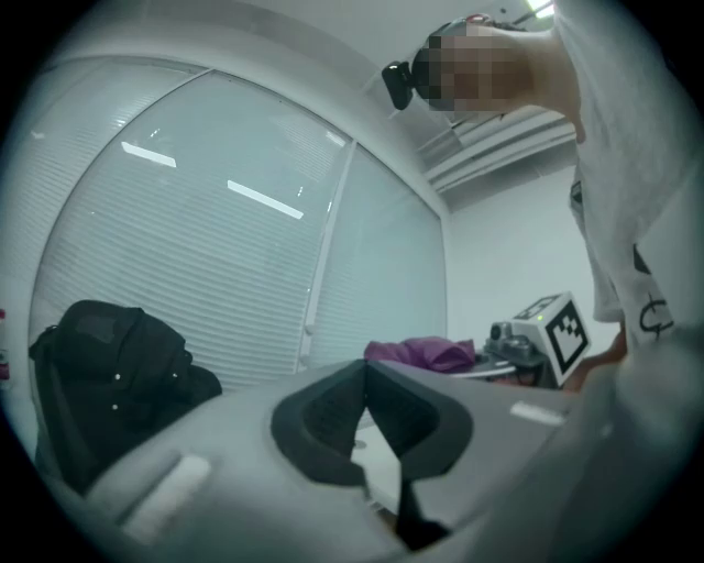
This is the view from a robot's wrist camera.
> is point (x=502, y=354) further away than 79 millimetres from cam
Yes.
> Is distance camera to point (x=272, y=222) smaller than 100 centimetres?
Yes.
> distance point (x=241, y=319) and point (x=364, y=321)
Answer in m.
0.508 metres.
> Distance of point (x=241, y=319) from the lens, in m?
0.469 metres.
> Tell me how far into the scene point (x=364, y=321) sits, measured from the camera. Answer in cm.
75.9 centimetres.
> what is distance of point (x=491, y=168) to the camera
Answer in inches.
47.4 inches.
